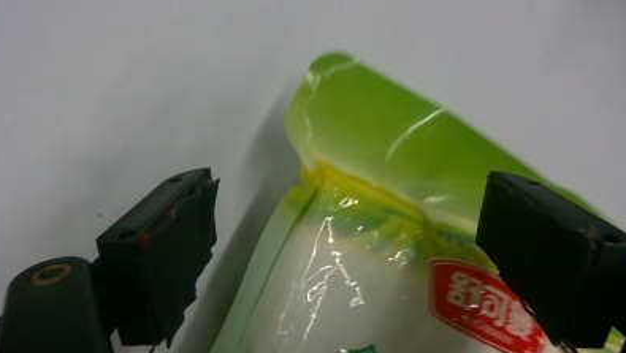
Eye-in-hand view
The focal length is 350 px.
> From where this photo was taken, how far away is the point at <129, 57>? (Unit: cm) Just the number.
14.4
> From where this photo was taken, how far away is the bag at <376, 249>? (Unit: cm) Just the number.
9.5
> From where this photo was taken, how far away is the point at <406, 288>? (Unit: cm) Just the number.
9.3
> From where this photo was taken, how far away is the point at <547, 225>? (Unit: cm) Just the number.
7.2
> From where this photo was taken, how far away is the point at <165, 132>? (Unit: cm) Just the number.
13.4
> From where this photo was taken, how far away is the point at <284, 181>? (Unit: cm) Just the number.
13.4
